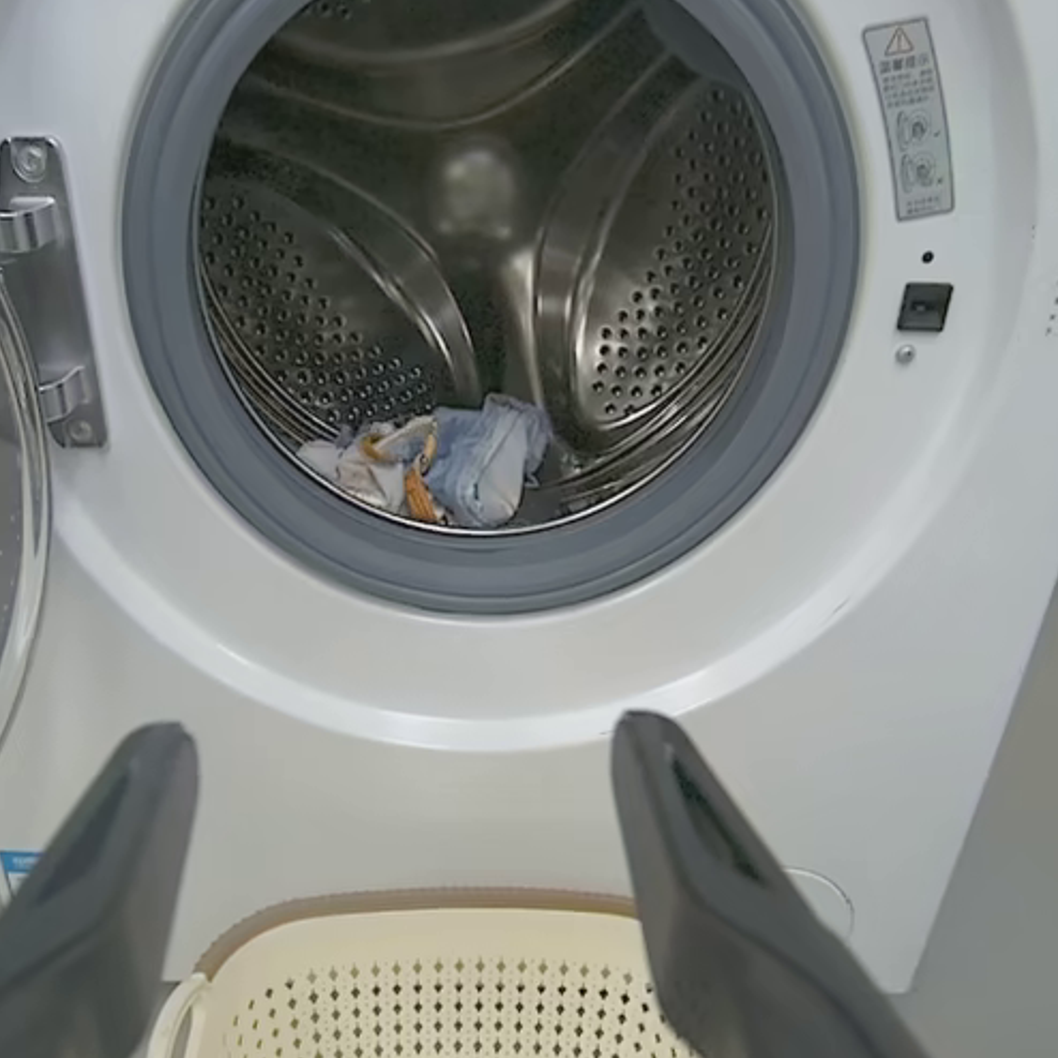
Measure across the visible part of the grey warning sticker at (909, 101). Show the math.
Physical size ≈ 7.9 cm
Edge pixels: (895, 23), (931, 214)
Apparent size = √((931 − 895)² + (214 − 23)²) = 194 px
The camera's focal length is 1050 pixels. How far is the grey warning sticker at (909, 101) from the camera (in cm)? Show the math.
Distance from the camera = focal length × physical size ÷ apparent size = 1050 × 7.9 ÷ 194 = 42.8 cm
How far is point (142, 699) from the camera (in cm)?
55.8
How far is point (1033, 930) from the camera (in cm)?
73.4
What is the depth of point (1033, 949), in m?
0.720
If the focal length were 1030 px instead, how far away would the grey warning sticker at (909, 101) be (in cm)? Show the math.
Distance from the camera = focal length × physical size ÷ apparent size = 1030 × 7.9 ÷ 194 = 41.9 cm
